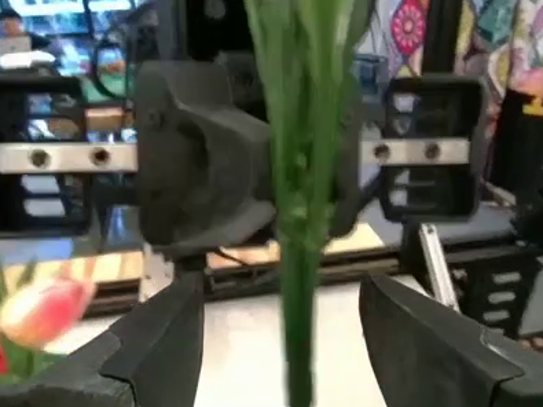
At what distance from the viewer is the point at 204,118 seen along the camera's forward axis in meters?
0.13

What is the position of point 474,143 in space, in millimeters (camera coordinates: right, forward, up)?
(79, 180, 23)

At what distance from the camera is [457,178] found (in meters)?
0.18

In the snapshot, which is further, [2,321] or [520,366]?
[2,321]

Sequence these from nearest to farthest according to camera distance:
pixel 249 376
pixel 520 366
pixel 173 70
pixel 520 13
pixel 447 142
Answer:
pixel 520 366, pixel 173 70, pixel 447 142, pixel 249 376, pixel 520 13

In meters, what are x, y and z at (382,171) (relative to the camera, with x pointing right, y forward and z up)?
(0.041, 0.171, 0.012)

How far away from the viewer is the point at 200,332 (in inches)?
3.95

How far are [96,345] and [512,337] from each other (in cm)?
94.1

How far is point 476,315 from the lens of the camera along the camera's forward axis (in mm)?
810

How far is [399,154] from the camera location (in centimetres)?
17.2

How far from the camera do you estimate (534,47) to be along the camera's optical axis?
2.37m

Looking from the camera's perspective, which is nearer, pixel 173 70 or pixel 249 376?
pixel 173 70

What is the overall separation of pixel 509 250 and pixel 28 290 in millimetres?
773

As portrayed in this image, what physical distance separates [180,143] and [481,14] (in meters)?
2.98

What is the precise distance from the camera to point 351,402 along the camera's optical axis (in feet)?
1.72

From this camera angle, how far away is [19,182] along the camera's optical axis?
152 millimetres

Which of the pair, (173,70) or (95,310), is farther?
(95,310)

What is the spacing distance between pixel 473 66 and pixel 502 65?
0.23 meters

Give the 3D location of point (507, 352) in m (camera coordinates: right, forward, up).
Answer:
(0.035, 0.068, -0.022)

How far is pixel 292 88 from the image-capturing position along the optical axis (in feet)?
0.28

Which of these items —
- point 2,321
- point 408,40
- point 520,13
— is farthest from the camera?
point 408,40

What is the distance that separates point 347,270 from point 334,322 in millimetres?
120

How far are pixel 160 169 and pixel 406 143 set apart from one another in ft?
0.30
